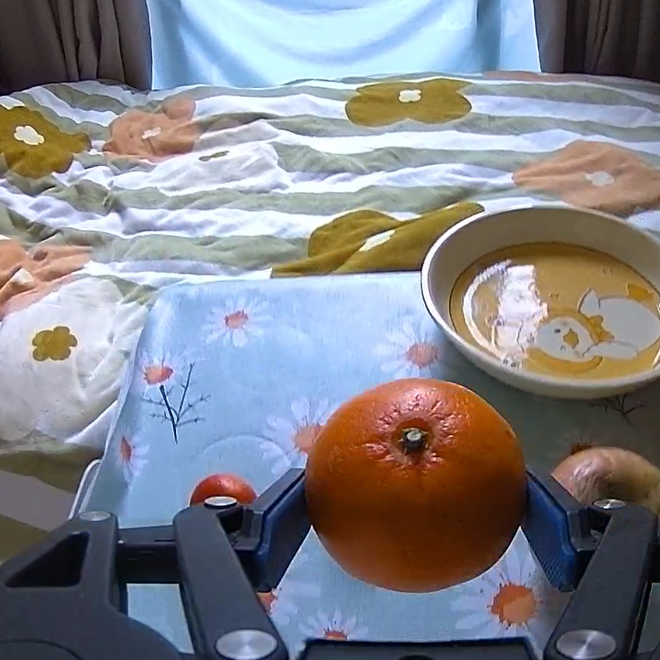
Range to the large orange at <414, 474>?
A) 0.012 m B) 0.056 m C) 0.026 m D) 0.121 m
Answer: D
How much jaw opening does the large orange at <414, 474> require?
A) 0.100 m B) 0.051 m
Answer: B
